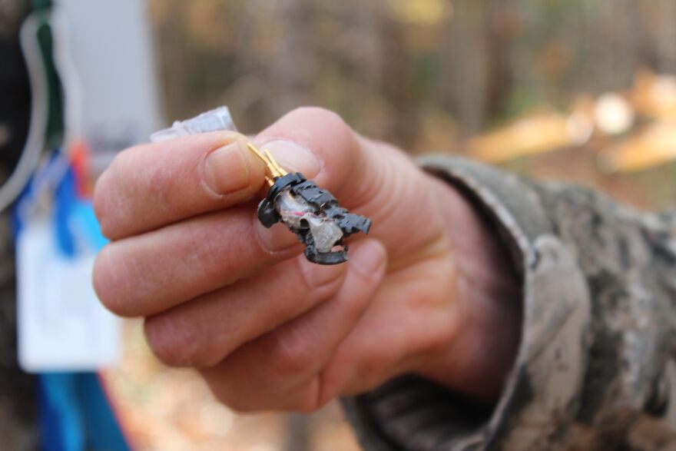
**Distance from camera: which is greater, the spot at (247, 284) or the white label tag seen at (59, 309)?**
The white label tag seen at (59, 309)

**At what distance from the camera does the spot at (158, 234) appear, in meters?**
Around 0.391 meters

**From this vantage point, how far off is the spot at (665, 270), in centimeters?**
Around 51.2 centimeters

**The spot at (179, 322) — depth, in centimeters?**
Around 40.3 centimeters

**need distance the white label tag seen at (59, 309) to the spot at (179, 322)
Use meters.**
Around 0.188 meters

